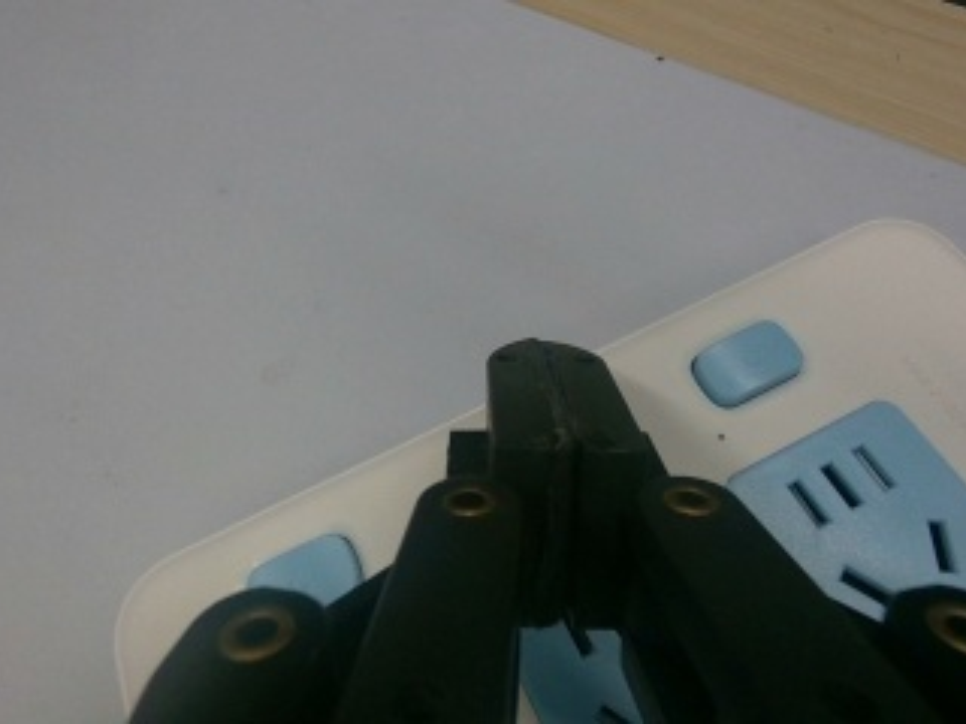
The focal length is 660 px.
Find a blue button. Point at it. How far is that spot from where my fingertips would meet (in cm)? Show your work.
Where the fingertips would meet: at (533, 399), depth ≈ 11.2 cm
Blue button: at (747, 360), depth ≈ 11.4 cm
Ahead = object depth − fingertip depth = 11.4 − 11.2 = 0.2 cm
Right of the fingertips ≈ 3.7 cm
Down from the fingertips ≈ -0.7 cm
Total distance = √(ahead² + right² + down²) = √(0.2² + 3.7² + (-0.7)²) = 3.8 cm
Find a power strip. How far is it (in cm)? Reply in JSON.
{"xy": [898, 330], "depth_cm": 11.6}
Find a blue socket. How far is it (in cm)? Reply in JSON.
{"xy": [886, 523], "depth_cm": 10.1}
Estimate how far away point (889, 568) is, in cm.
9.8
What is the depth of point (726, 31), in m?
0.227
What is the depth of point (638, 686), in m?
0.071
